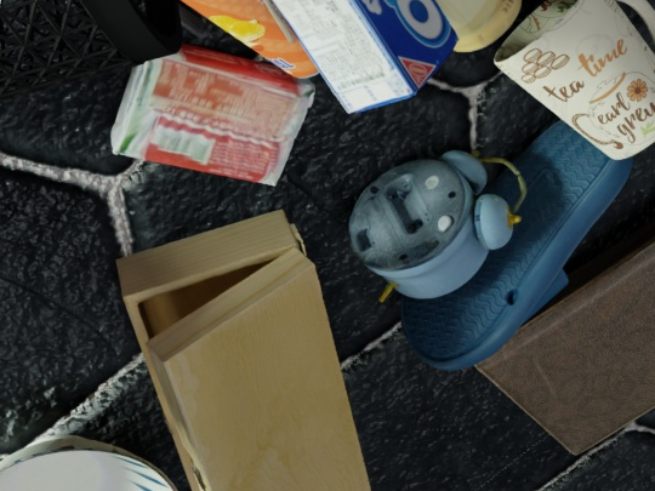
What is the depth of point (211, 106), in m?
0.689
